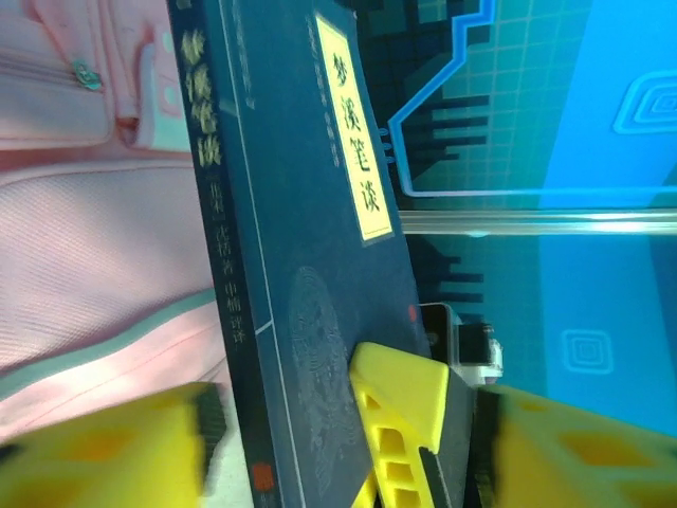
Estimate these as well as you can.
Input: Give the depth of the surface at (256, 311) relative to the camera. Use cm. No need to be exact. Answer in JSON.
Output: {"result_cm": 9}
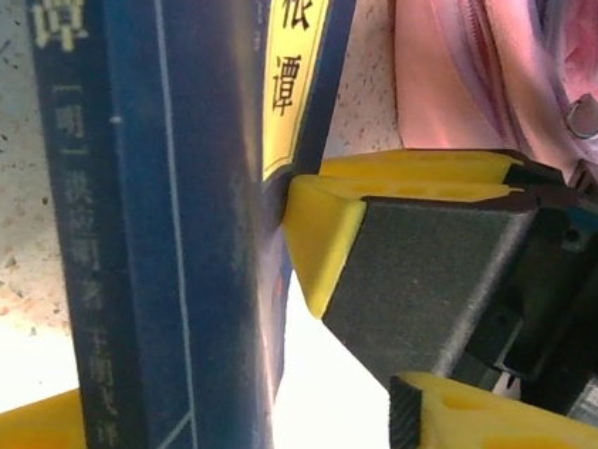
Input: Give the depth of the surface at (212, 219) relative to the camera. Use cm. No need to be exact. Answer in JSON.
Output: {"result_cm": 7}
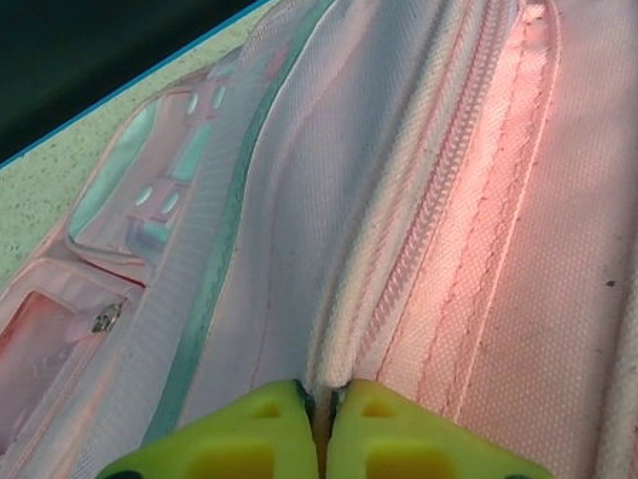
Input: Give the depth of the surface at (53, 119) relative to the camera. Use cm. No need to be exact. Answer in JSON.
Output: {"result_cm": 48}
